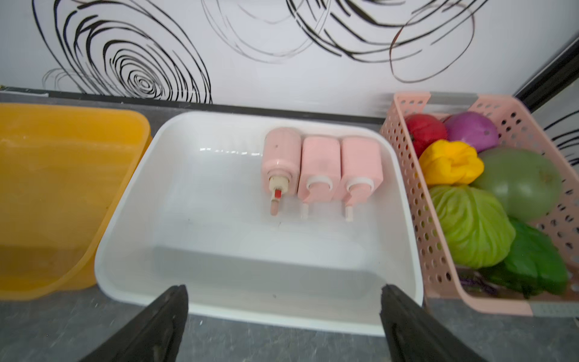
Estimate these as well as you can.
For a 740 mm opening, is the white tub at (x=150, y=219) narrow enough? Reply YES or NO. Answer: YES
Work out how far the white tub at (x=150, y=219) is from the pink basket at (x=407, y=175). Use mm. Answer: The real-world distance between the white tub at (x=150, y=219) and the pink basket at (x=407, y=175) is approximately 371 mm.
